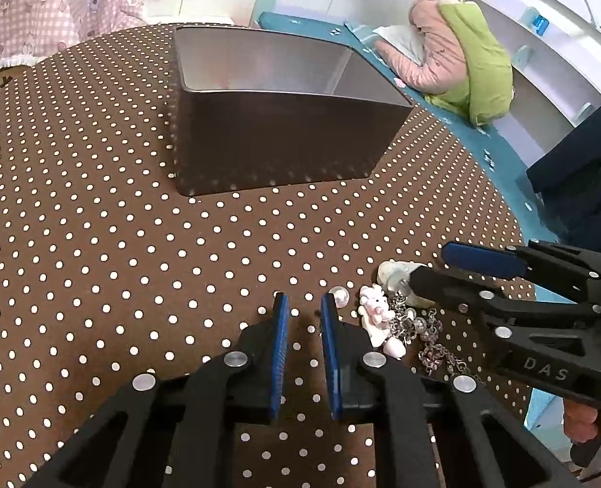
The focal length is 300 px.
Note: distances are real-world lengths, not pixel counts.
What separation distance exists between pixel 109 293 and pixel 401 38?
60.43 inches

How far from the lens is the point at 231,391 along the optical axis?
0.222 ft

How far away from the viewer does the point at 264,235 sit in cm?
16.3

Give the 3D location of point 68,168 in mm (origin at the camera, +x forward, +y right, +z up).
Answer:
(140, -146, 45)

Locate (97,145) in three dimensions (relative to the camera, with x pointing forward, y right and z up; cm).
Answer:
(15.6, -13.6, 6.4)

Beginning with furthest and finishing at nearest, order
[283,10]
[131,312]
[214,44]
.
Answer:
[283,10], [214,44], [131,312]

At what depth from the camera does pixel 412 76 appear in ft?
3.61

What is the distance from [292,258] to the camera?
16.0 centimetres

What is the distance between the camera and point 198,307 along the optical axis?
0.13 metres

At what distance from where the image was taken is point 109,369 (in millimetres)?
100

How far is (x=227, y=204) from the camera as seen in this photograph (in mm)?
166

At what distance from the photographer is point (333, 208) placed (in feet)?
0.62

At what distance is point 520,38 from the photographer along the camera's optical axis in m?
0.94

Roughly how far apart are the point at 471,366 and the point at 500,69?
1.40 meters

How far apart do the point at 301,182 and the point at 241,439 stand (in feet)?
0.51

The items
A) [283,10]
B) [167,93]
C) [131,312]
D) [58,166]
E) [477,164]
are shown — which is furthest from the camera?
[283,10]

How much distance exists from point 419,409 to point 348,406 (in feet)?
0.06

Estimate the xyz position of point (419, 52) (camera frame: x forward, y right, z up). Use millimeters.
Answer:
(1080, 551, 875)

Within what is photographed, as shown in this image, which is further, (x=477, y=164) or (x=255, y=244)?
(x=477, y=164)

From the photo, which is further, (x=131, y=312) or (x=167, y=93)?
(x=167, y=93)

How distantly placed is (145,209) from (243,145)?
6.4 cm

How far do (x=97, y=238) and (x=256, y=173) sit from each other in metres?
0.10

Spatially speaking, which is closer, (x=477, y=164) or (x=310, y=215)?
(x=310, y=215)
